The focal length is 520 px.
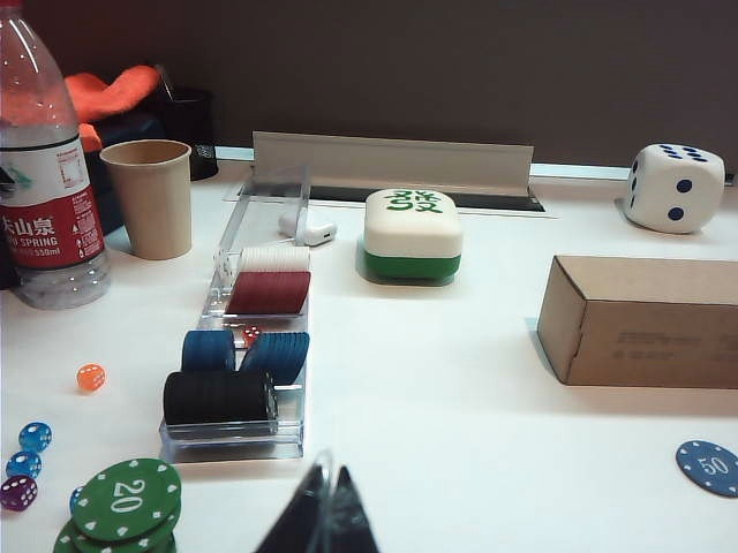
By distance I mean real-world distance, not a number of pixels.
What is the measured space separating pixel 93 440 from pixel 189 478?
0.065 metres

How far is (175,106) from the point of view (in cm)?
60.6

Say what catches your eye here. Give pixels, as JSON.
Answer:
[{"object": "clear chip rack", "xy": [291, 434]}]

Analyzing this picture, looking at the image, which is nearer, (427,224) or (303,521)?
(303,521)

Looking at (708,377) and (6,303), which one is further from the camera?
(6,303)

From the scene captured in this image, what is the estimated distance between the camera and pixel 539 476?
11.35 inches

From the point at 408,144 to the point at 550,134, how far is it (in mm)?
193

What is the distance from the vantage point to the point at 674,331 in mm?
336

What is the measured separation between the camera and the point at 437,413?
32.6 centimetres

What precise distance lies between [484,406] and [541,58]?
49.7 cm

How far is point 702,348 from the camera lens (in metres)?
0.343

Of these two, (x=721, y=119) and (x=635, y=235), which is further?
(x=721, y=119)

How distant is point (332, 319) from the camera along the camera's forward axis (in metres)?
0.410

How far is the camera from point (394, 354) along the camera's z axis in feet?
1.234

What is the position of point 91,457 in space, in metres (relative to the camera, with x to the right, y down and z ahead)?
(-0.156, 0.098, 0.286)

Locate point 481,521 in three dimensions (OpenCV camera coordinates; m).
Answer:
(0.051, 0.121, 0.262)

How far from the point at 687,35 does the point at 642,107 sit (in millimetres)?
93

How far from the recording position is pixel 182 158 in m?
0.443
